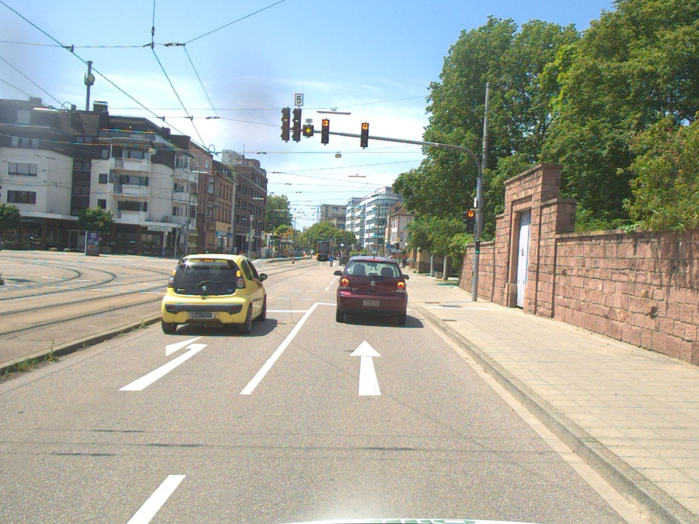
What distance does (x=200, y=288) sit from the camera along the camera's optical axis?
13.2 metres

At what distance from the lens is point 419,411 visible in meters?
7.14

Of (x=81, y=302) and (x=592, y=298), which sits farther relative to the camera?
(x=81, y=302)

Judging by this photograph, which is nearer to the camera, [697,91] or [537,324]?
[537,324]

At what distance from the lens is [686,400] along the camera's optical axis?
7.10 metres

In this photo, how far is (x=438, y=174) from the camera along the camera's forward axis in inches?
1350

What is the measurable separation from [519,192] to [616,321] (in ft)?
29.1

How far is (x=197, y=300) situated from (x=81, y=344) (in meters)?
2.54

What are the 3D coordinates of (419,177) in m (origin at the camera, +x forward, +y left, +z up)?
(36.71, -3.66, 4.24)

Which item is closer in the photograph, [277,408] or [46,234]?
[277,408]

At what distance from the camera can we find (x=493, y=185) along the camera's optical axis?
31815 mm

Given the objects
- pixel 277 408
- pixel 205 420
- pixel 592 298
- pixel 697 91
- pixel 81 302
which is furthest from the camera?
pixel 697 91

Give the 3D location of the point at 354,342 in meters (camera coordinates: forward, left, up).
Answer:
(12.55, -0.09, -1.36)

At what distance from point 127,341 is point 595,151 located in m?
17.2

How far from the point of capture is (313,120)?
25136 mm

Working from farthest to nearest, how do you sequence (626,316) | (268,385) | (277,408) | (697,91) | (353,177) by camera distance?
1. (353,177)
2. (697,91)
3. (626,316)
4. (268,385)
5. (277,408)

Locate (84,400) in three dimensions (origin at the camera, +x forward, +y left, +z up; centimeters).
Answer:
(746, 274, -137)

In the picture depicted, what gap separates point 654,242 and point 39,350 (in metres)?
9.57

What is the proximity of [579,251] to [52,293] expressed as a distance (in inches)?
579

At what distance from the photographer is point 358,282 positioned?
15.7 metres

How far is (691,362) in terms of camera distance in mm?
9719

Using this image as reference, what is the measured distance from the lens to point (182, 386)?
27.1 feet

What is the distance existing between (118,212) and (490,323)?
71234 mm
